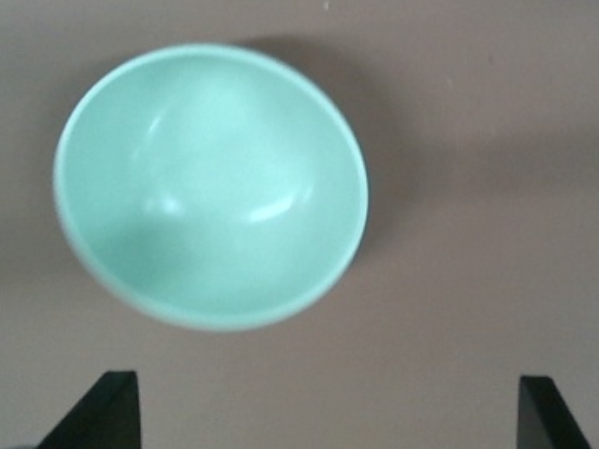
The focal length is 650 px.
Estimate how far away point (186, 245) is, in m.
0.332
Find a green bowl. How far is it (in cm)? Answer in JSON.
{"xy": [211, 191], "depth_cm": 33.8}
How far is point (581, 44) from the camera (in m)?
0.317
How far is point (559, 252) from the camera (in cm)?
36.2
